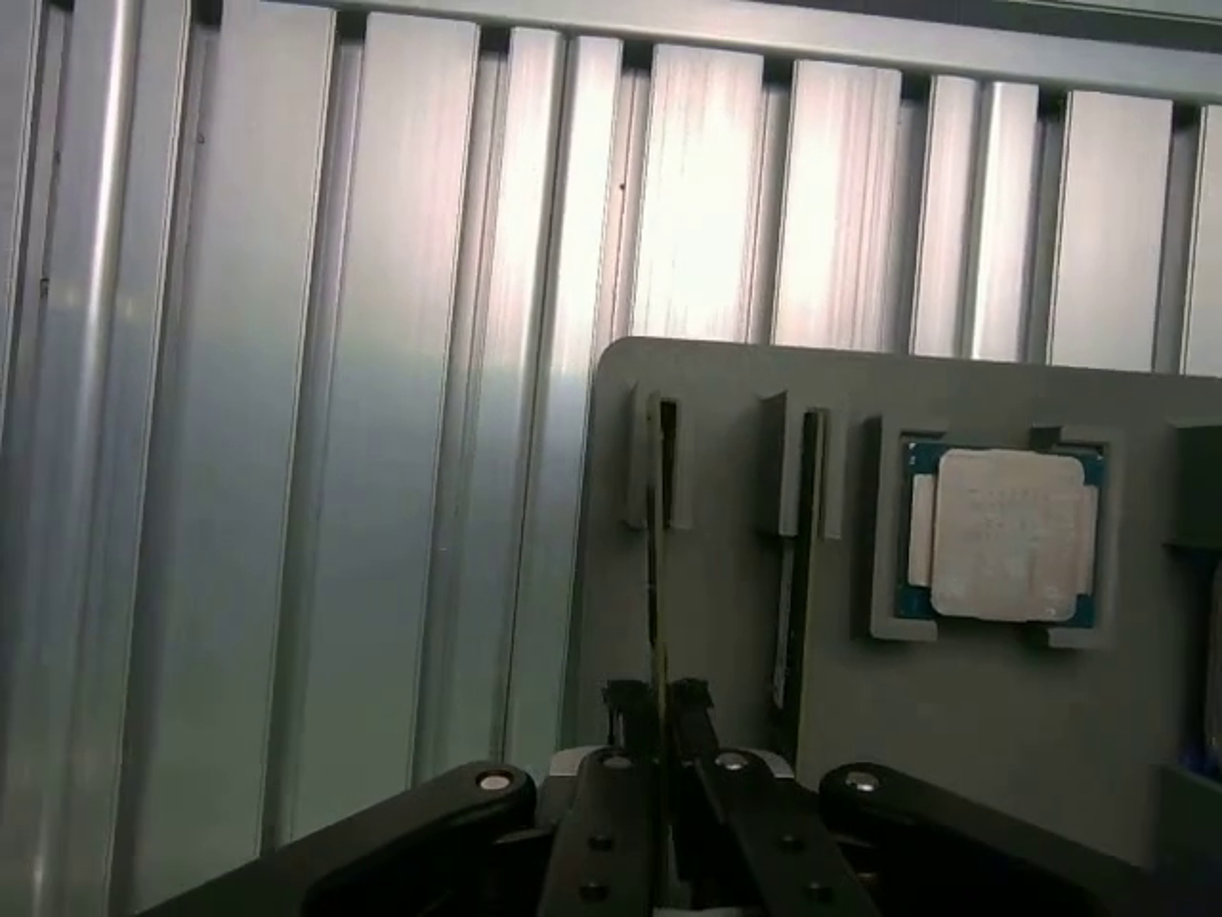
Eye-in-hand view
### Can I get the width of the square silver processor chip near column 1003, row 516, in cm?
4.8 cm

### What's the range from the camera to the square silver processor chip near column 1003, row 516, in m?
0.189 m

